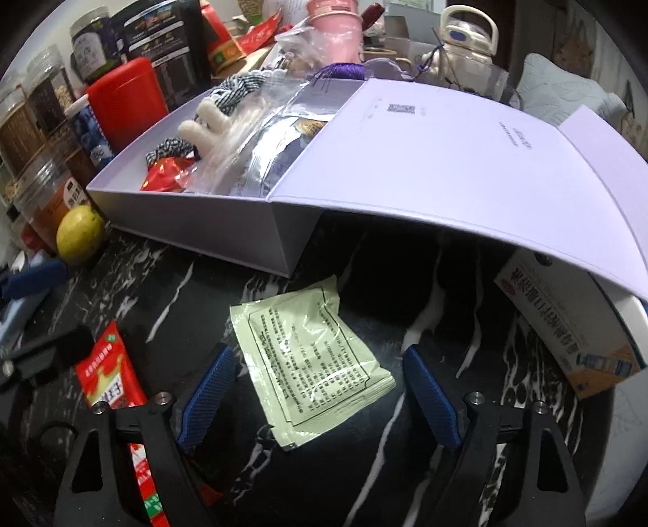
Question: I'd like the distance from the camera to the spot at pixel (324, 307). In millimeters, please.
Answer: Around 124 mm

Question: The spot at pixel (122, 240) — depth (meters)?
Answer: Around 0.184 m

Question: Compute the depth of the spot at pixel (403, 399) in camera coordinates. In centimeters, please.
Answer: Around 10.7 cm

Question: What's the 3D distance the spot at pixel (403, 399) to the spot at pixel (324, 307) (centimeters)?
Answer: Around 6.2 cm

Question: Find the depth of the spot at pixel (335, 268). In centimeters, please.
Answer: Around 15.0 cm

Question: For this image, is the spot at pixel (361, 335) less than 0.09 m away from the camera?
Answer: No

